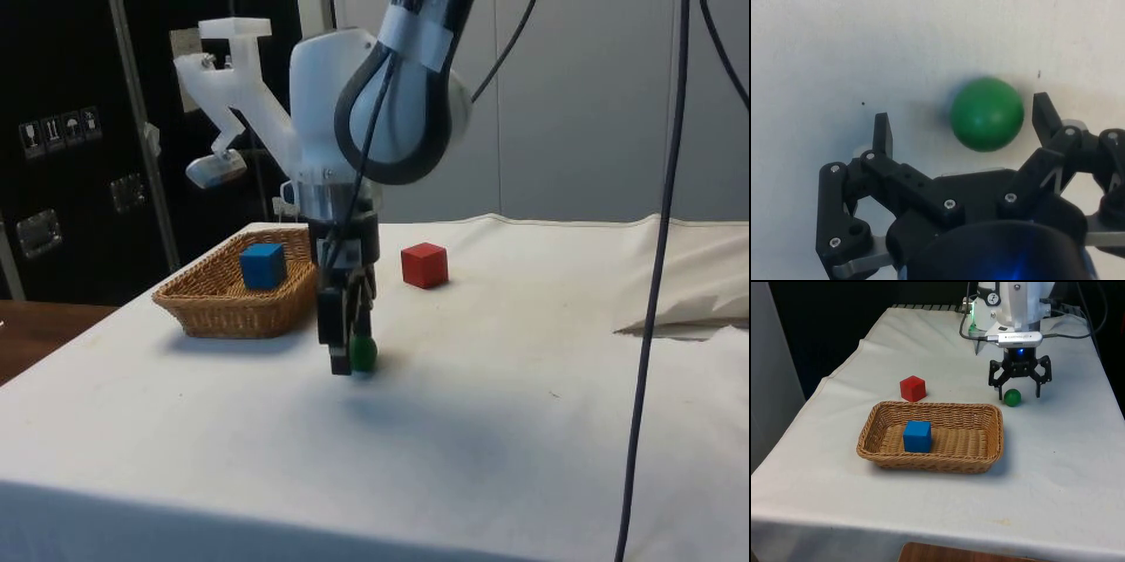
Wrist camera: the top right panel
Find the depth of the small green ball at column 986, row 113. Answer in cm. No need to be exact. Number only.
23
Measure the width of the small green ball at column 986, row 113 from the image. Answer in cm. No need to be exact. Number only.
4
